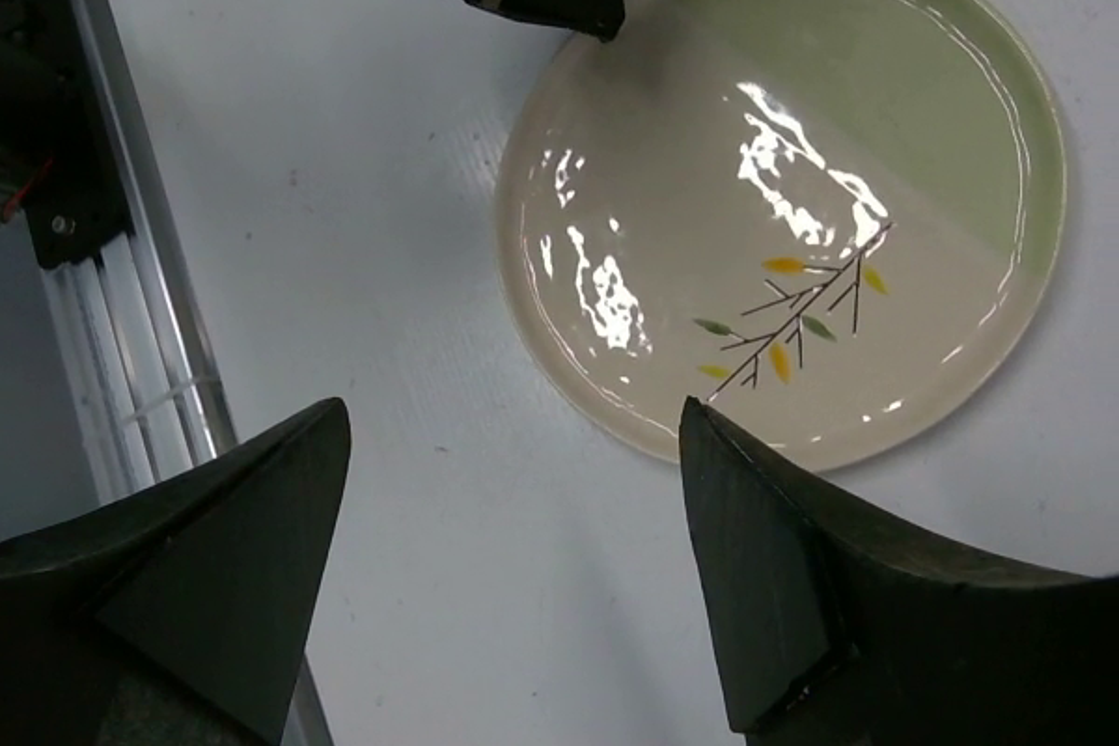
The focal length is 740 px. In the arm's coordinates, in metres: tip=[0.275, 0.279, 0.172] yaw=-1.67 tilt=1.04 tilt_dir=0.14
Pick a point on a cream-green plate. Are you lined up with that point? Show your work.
Cream-green plate: pixel (780, 202)
Where the gripper would land, going straight down: (676, 417)
Offset right in the image ≈ 0.043 m
Offset up in the image ≈ 0.085 m
Image right, in the arm's axes = (cos(yaw), sin(yaw)) = (cos(-1.67), sin(-1.67)) = (-0.099, -0.995)
Image up, in the arm's axes = (-sin(yaw), cos(yaw)) = (0.995, -0.099)
Move = offset right × image right + offset up × image up = 0.043 × (-0.099, -0.995) + 0.085 × (0.995, -0.099) = (0.080, -0.051) m
New position = tip + move = (0.275, 0.279) + (0.080, -0.051) = (0.355, 0.228) m
Distance to move = √(0.080² + (-0.051)²) = 0.095 m
Lined up (within 0.02 m)? 0.095 ≥ 0.02, so no
